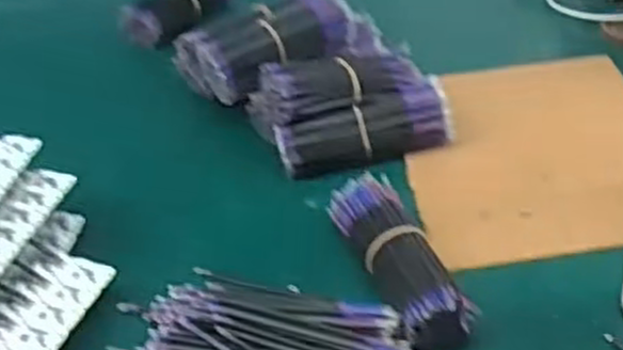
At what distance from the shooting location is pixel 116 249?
62.6 centimetres

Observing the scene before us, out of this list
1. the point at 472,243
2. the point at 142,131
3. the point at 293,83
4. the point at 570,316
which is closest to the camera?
the point at 570,316

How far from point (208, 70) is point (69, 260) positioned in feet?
0.72

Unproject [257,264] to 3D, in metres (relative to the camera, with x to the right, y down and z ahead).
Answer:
(-0.040, 0.067, 0.634)

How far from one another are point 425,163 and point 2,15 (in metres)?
0.55

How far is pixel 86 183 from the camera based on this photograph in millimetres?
700

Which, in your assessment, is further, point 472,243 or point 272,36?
point 272,36

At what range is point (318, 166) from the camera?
68.4cm

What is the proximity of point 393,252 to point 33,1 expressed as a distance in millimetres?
631

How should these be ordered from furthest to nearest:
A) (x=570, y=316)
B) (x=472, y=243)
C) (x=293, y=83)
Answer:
(x=293, y=83), (x=472, y=243), (x=570, y=316)

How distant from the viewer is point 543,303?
558 millimetres

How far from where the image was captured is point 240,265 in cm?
63.3

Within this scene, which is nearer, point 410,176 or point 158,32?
point 410,176

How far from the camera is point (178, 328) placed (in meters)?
0.54

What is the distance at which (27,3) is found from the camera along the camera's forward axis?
997 mm

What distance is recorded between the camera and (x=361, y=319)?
529mm

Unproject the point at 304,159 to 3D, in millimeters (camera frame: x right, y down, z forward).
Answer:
(-5, -13, 681)

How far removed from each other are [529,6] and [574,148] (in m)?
0.49

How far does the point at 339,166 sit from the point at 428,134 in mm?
80

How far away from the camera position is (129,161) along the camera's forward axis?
75.2 cm

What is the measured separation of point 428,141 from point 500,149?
62 mm

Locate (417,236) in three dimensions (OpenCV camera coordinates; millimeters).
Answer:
(73, 42, 567)

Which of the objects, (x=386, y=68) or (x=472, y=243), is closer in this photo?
(x=472, y=243)
